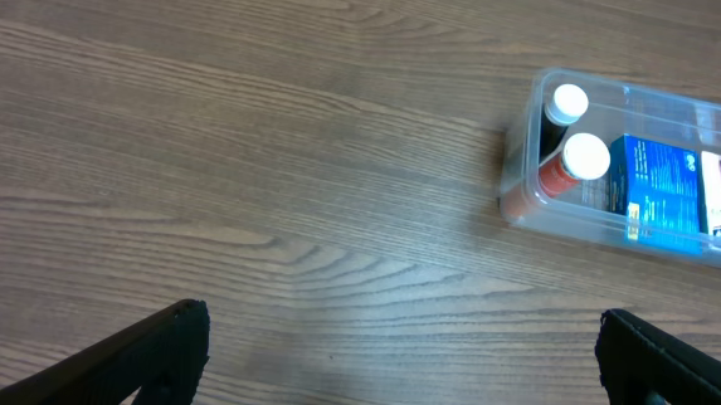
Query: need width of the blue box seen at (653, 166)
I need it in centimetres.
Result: 8.5
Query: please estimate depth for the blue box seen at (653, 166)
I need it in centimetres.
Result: 41.7
